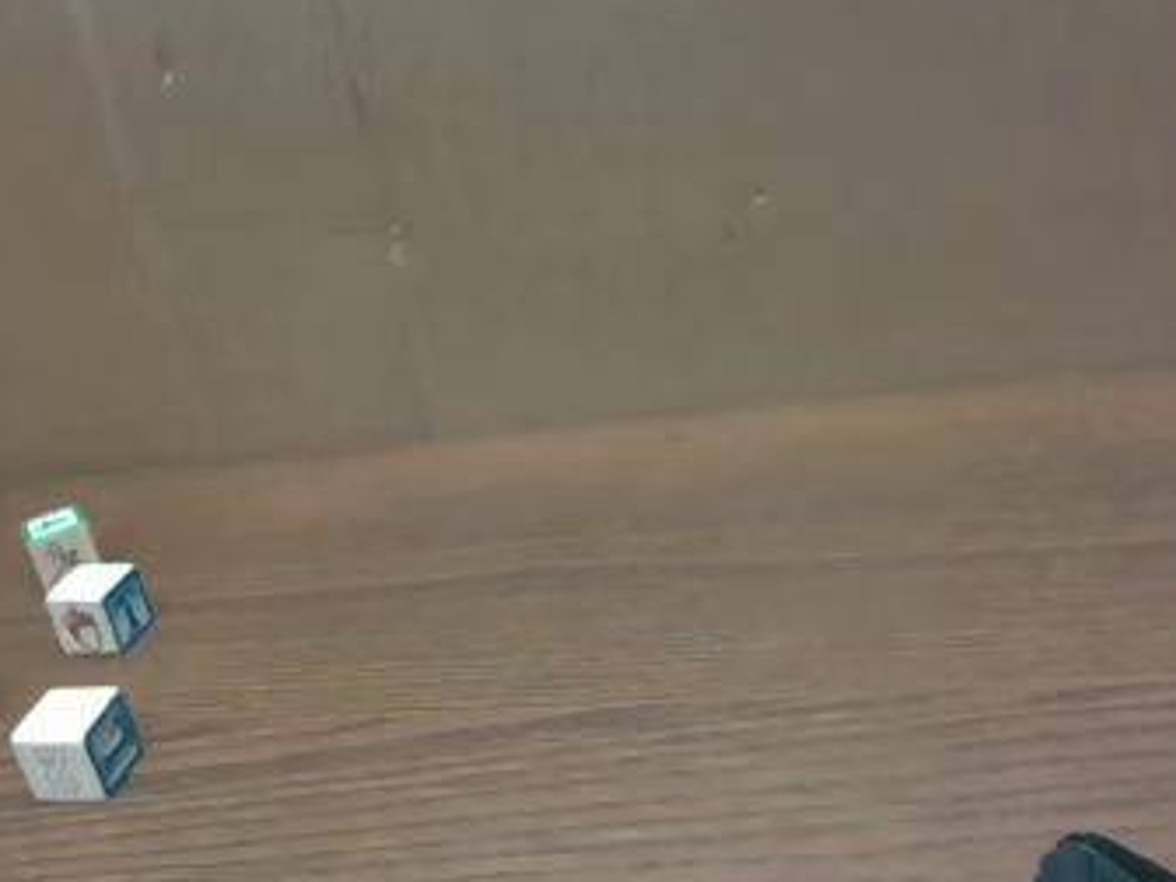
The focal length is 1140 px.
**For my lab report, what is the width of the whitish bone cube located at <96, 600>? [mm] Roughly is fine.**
39 millimeters.

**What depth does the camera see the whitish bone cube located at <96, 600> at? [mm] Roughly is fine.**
492 millimeters.

